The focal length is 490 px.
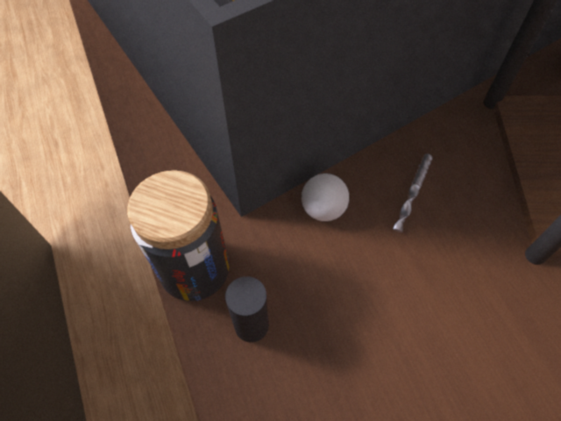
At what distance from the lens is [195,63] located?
34.2 centimetres

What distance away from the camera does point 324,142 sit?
450 millimetres

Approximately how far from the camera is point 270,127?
0.383m

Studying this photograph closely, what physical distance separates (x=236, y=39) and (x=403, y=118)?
26.4 centimetres

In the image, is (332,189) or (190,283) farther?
(332,189)

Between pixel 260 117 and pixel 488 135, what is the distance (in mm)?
278

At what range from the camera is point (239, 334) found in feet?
1.296

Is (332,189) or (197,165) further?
(197,165)

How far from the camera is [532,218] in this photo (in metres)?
0.451

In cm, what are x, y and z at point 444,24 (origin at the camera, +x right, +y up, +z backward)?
(14.0, 15.9, -41.6)

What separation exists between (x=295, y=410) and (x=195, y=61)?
0.272m

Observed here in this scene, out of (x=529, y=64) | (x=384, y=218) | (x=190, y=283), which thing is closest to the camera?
(x=190, y=283)

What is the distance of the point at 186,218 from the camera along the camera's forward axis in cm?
33.2

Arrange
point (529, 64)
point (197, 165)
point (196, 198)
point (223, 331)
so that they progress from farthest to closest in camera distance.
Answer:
point (529, 64), point (197, 165), point (223, 331), point (196, 198)

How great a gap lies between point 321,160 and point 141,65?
0.225 m

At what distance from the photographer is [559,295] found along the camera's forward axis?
0.425m

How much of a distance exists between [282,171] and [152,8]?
17.2 cm

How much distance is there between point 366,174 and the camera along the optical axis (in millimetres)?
490

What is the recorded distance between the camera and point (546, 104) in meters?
0.521

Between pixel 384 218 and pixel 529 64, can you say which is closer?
pixel 384 218

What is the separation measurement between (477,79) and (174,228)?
1.284 feet

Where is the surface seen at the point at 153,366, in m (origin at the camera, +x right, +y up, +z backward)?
(-0.288, -0.354, -1.107)

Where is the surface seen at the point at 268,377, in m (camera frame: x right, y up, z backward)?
(-0.010, -0.134, -0.392)
